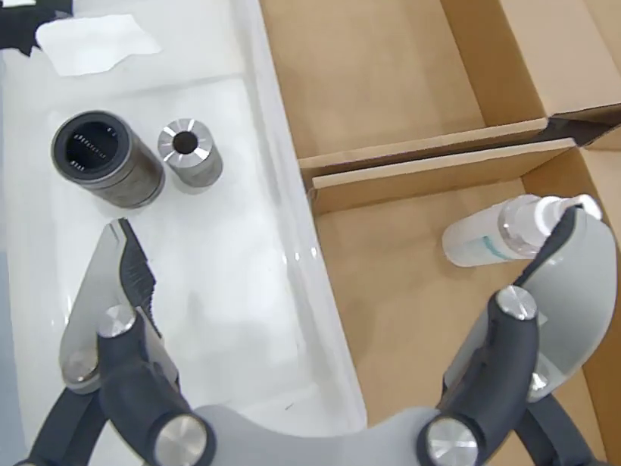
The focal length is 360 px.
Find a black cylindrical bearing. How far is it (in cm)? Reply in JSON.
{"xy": [98, 151], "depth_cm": 26.4}
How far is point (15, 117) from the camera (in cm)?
29.5
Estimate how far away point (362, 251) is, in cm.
30.2
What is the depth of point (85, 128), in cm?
24.0
